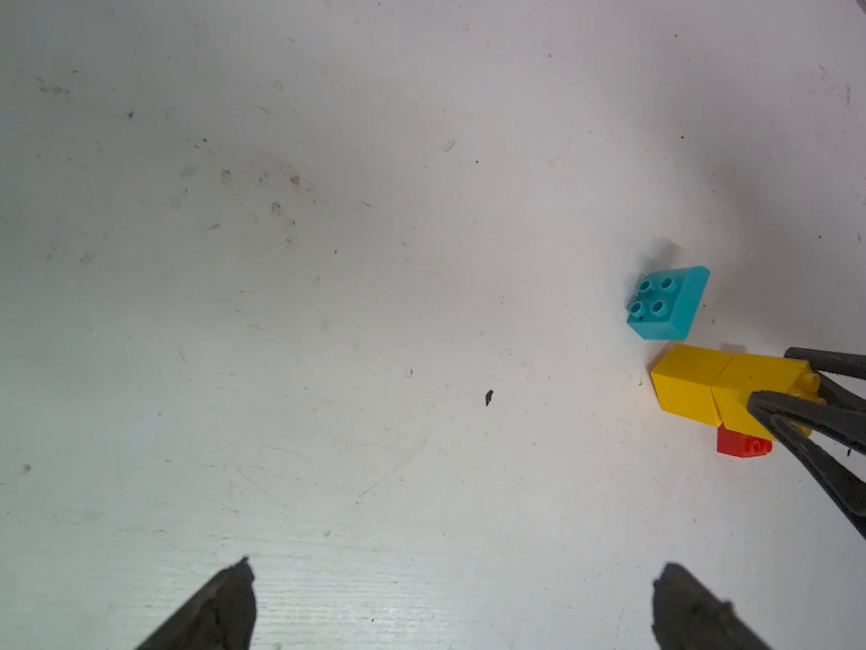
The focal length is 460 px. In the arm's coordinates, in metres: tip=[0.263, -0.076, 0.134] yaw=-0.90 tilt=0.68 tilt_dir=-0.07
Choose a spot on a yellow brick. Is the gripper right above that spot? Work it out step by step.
Yellow brick: pixel (692, 366)
Where the gripper would land: (318, 452)
Gap right in the image: about 0.223 m
Gap up in the image: about 0.030 m
Image right, in the arm's axes = (cos(yaw), sin(yaw)) = (cos(-0.90), sin(-0.90)) = (0.622, -0.783)
Image up, in the arm's axes = (-sin(yaw), cos(yaw)) = (0.783, 0.622)
Move = gap right * image right + gap up * image up = 0.223 * (0.622, -0.783) + 0.030 * (0.783, 0.622) = (0.162, -0.156) m
New position = tip + move = (0.263, -0.076) + (0.162, -0.156) = (0.425, -0.232) m
Distance to move = sqrt(0.162^2 + (-0.156)^2) = 0.225 m
Lined up (within 0.02 m)? 0.225 >= 0.02, so no
